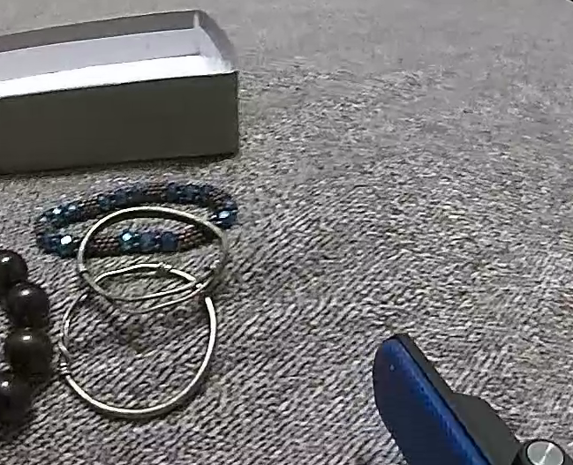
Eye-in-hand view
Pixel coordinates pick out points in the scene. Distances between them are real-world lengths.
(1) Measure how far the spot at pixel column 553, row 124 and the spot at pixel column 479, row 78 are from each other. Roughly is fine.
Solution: About 8 cm.
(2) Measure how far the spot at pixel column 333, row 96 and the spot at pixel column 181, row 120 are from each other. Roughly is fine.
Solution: My estimate is 11 cm.
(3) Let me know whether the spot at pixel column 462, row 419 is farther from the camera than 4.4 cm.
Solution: Yes
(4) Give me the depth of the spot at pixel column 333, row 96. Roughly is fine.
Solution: Its depth is about 31 cm.
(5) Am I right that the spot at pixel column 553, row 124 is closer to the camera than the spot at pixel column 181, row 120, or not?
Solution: No
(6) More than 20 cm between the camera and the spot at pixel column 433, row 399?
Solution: No
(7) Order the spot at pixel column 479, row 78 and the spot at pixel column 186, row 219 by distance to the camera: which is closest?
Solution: The spot at pixel column 186, row 219, by the look of it.
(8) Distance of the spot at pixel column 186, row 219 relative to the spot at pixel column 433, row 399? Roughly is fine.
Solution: Looks like 12 cm.
